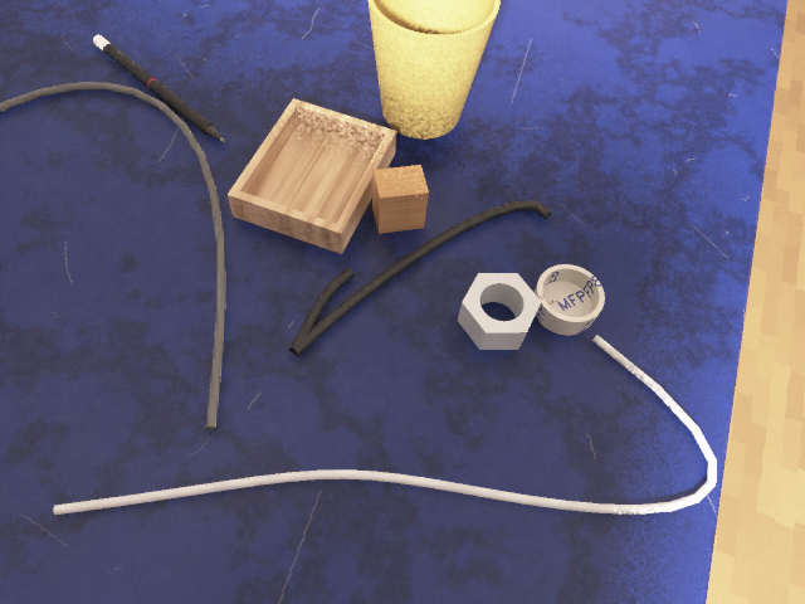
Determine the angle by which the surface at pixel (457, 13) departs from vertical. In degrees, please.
8

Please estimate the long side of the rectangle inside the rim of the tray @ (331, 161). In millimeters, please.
79

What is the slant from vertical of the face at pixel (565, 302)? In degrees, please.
90

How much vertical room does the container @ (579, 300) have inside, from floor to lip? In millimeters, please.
12

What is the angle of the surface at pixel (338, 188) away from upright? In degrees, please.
90

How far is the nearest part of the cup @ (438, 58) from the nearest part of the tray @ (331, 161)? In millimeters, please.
16

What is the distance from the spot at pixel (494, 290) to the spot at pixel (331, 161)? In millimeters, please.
141

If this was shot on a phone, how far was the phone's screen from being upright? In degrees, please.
59

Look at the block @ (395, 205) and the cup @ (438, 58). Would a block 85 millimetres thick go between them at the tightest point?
Nope

